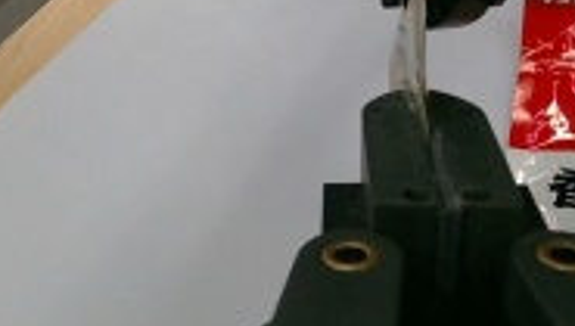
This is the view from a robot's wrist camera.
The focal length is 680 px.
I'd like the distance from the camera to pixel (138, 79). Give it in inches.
Approx. 17.5 inches.

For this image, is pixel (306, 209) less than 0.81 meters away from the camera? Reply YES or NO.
YES.

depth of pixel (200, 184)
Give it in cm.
Approx. 38.0 centimeters.

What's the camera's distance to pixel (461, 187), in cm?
Approx. 8.2 centimeters.

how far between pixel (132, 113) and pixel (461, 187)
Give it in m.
Approx. 0.368 meters.

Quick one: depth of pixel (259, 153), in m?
Approx. 0.380 meters.

